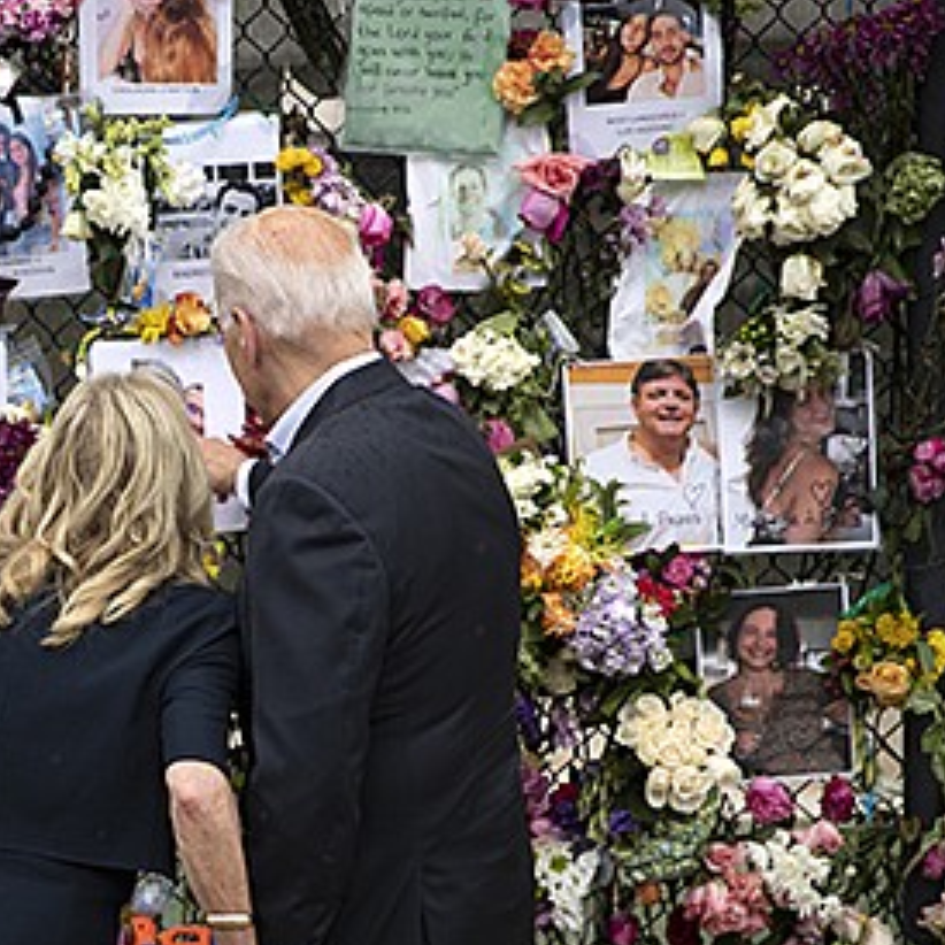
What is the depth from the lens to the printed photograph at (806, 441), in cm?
355.9
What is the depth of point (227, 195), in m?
3.529
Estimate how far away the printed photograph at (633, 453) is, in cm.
356.1
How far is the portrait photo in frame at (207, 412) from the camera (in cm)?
356.6
